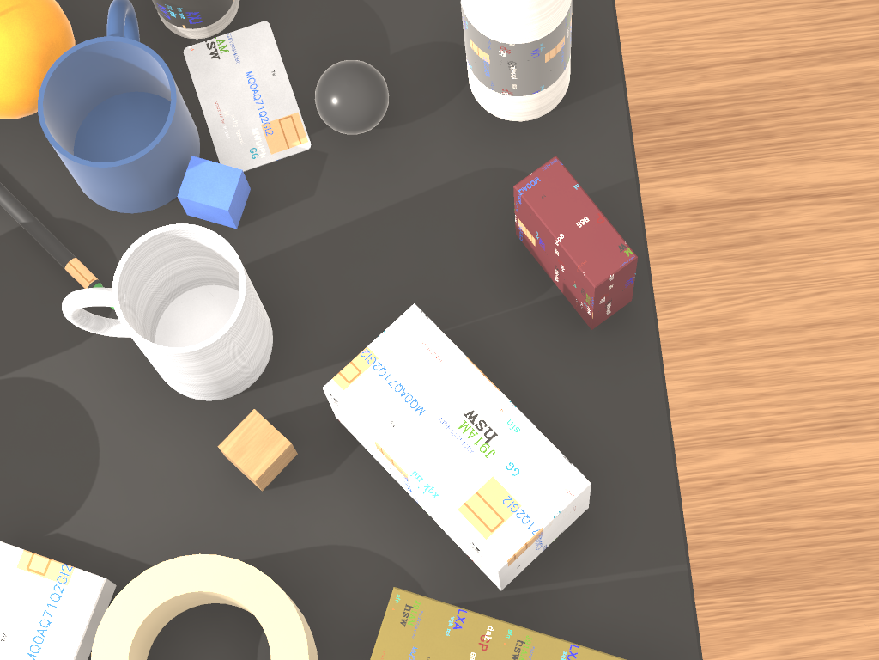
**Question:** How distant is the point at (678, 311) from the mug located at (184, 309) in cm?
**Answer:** 103.1 centimeters

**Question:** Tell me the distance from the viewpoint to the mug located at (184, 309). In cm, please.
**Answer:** 117.7 centimeters

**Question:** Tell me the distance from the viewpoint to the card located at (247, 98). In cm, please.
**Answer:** 121.2 centimeters

